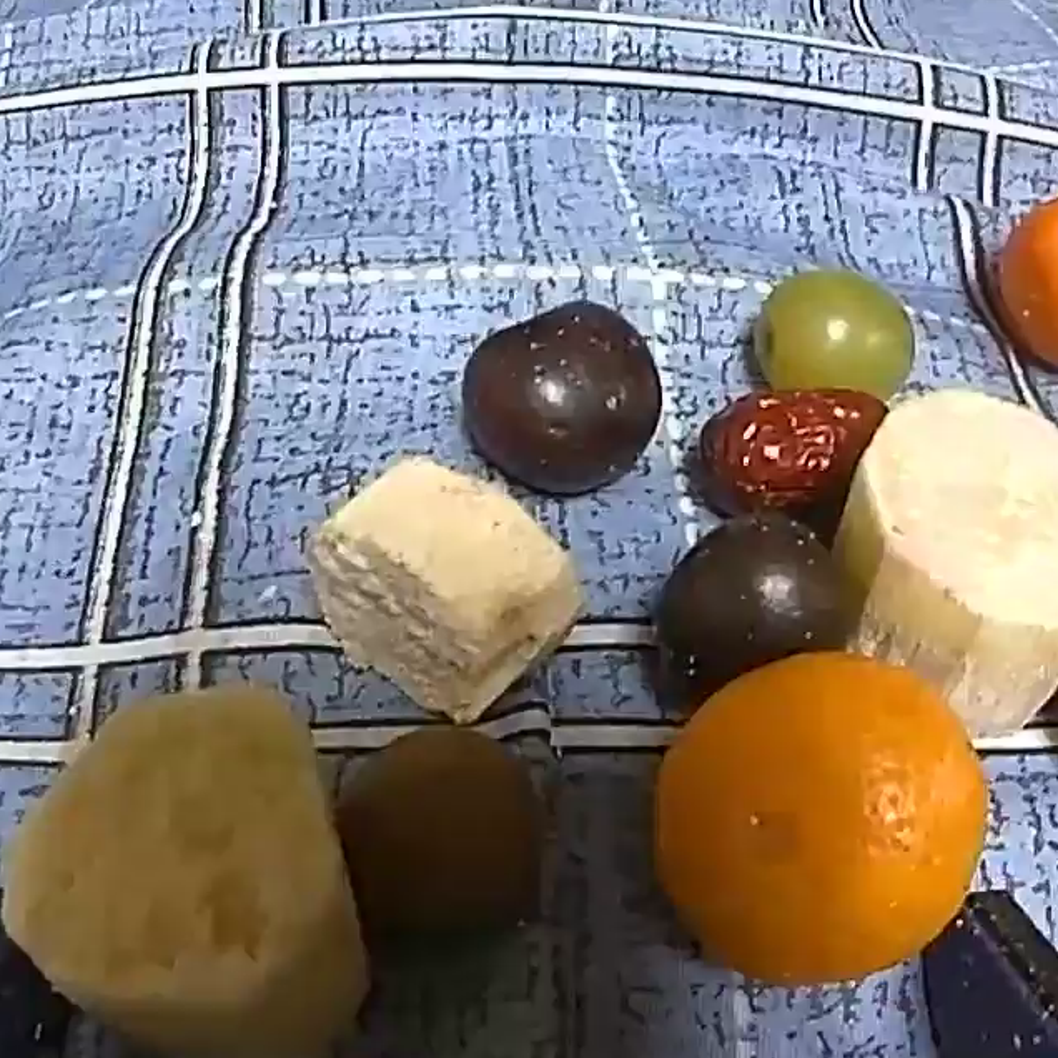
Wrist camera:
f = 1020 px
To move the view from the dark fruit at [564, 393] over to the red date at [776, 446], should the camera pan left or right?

Right

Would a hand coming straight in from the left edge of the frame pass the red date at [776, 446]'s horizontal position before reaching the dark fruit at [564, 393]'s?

No

